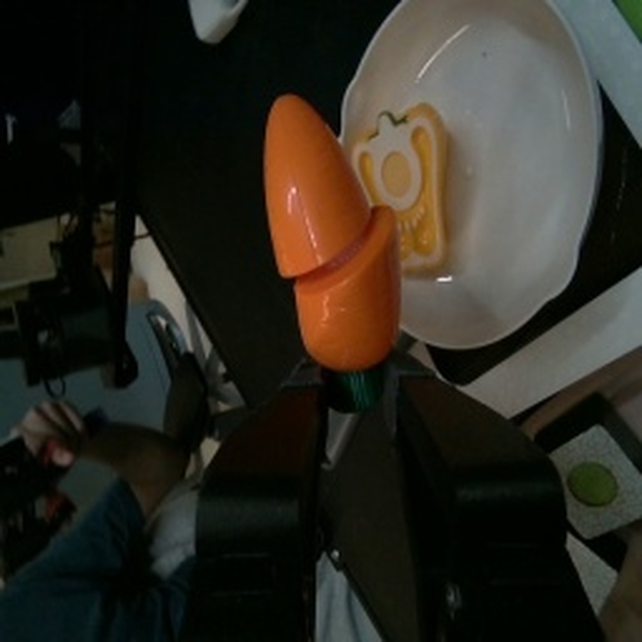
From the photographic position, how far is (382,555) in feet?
0.953

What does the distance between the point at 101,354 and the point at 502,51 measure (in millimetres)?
622

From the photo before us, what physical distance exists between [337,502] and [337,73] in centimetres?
23.7

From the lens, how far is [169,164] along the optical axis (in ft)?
1.405

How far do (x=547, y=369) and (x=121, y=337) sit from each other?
608 mm

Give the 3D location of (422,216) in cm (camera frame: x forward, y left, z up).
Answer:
(16.4, -4.1, 3.2)

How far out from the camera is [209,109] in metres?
0.358

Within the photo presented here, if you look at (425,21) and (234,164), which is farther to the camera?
(234,164)

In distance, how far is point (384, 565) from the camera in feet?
0.953

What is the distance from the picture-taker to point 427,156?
0.157m

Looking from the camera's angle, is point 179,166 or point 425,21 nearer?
point 425,21

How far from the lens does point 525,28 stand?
143 millimetres

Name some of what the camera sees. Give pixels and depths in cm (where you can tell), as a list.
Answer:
- white pan (515, 252): 15.7 cm
- orange carrot (332, 231)

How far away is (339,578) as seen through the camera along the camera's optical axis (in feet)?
1.070

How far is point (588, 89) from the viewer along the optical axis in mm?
124

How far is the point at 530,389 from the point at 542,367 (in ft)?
0.034

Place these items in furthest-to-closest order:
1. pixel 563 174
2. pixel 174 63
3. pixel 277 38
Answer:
pixel 174 63 → pixel 277 38 → pixel 563 174

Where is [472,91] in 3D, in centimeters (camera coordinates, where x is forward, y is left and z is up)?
(16.4, -6.3, 7.2)
